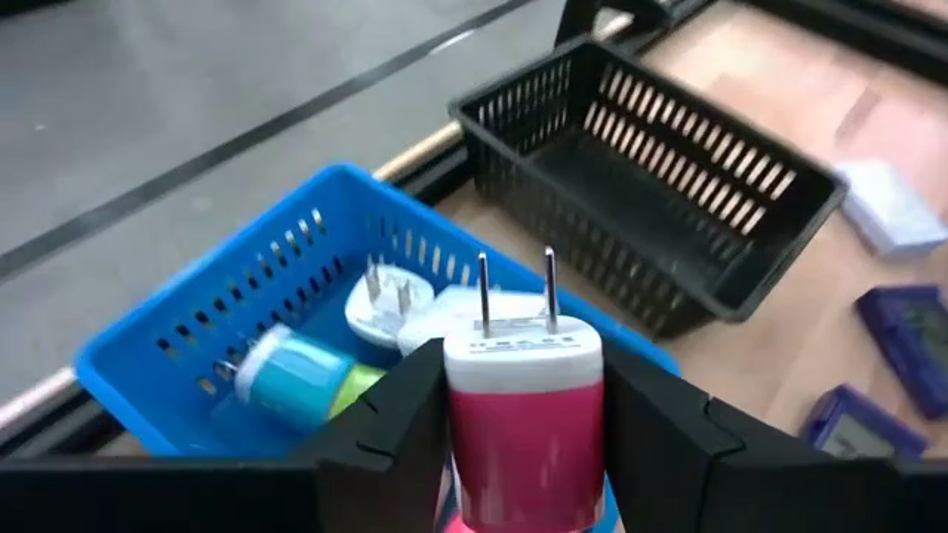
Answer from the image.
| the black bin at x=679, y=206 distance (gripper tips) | 194 mm. |
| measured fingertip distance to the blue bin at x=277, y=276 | 116 mm. |
